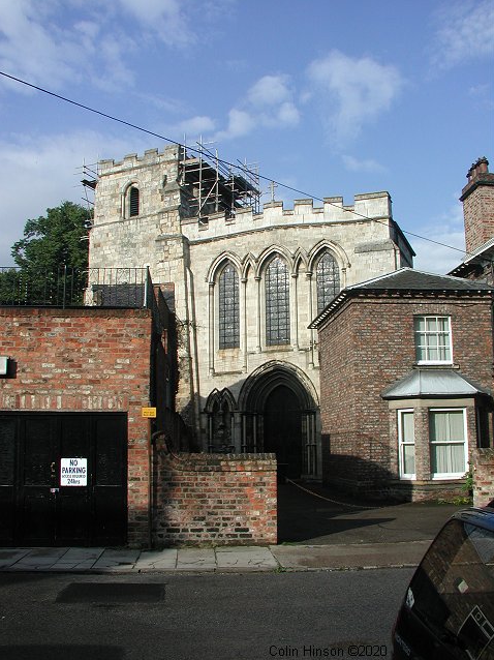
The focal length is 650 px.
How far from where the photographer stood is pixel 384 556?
10.4 m

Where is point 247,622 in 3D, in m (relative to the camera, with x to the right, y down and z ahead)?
(0.01, 3.02, 6.74)

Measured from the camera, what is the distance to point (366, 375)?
19.5 m

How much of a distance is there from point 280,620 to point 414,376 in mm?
13291

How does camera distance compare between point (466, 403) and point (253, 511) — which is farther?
point (466, 403)

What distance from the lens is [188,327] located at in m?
30.7

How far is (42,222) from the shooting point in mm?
44562

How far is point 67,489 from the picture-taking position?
431 inches

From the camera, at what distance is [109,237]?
121ft

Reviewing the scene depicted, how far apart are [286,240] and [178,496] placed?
66.6 ft

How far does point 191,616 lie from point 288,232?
2425cm

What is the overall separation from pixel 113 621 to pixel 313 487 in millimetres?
18366

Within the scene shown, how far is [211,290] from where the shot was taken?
31156 millimetres

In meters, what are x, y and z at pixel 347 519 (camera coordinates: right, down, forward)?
(2.28, 4.29, 14.74)

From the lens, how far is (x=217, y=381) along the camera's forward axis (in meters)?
30.3

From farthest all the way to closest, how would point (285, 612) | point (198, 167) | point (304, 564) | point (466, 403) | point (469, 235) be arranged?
point (198, 167) → point (469, 235) → point (466, 403) → point (304, 564) → point (285, 612)

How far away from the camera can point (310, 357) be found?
28.7 meters

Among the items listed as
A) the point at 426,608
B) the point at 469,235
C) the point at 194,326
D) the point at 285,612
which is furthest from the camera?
the point at 194,326

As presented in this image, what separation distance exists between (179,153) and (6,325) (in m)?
26.8

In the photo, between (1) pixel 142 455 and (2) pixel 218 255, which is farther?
(2) pixel 218 255

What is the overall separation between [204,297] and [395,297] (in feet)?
43.3

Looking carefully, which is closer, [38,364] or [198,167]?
[38,364]

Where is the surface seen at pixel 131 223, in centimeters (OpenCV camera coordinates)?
(-642, -591, 3631)
